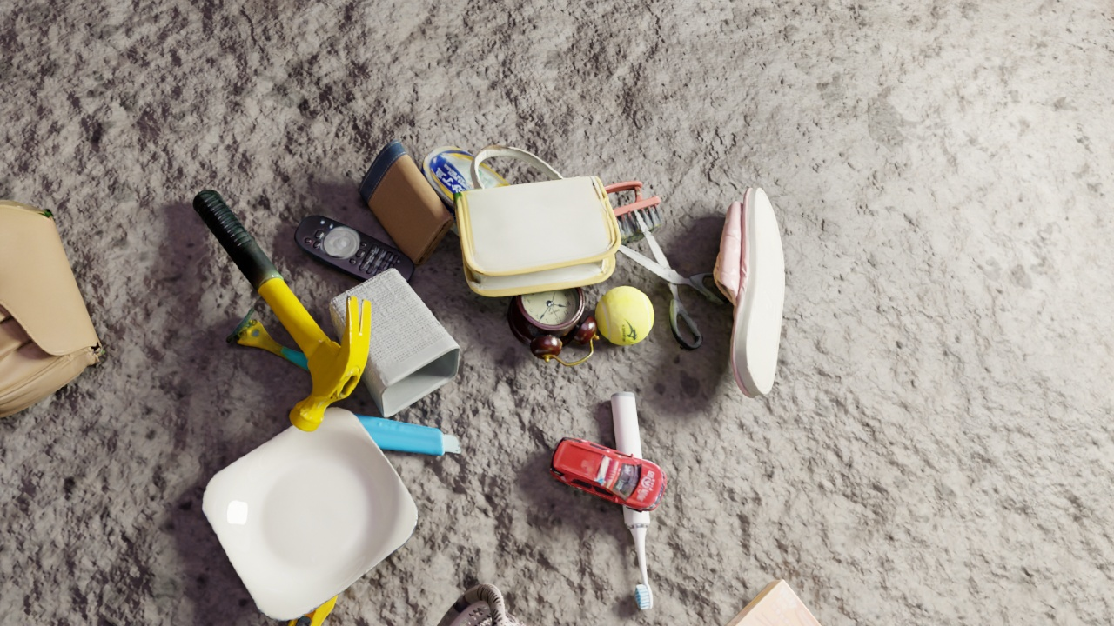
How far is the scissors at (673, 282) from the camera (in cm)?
91.7
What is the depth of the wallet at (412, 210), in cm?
87.9
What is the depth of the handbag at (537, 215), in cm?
86.3
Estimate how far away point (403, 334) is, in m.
0.768
